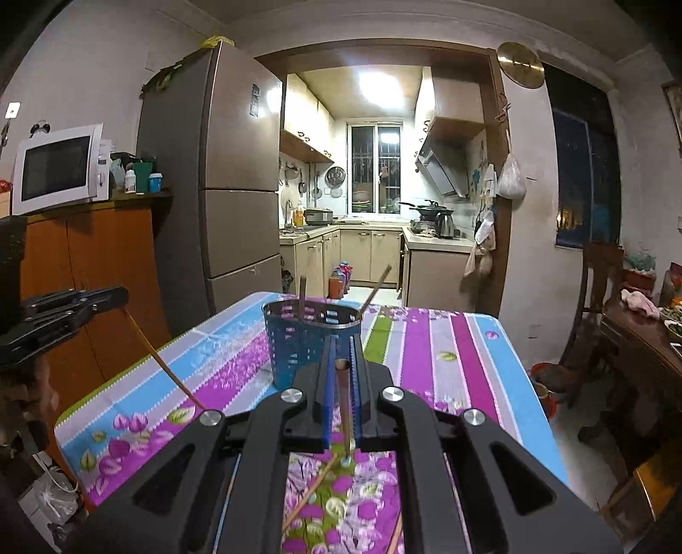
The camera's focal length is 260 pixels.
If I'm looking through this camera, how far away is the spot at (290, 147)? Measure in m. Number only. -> 2.40
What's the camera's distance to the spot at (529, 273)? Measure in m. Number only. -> 1.28
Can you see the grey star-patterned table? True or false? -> false
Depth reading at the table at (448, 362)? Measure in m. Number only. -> 0.47
